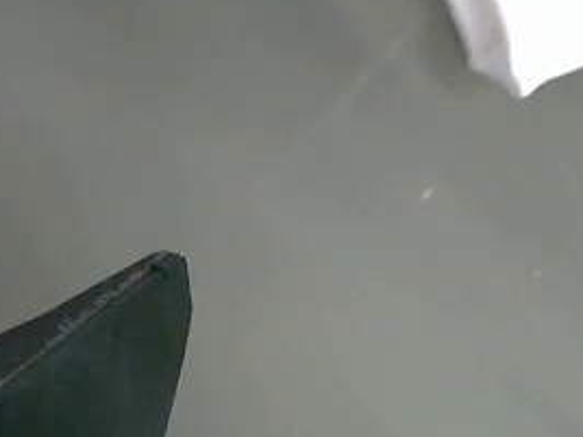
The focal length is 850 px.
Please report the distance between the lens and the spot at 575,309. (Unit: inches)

I'd say 11 in.

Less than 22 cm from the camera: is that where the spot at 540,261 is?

no

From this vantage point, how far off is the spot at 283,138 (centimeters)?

That's 24 cm.

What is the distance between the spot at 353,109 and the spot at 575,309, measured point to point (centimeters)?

Estimated: 11 cm.

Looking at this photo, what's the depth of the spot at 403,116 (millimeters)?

251 mm, roughly.

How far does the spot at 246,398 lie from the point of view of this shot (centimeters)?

About 27 cm.

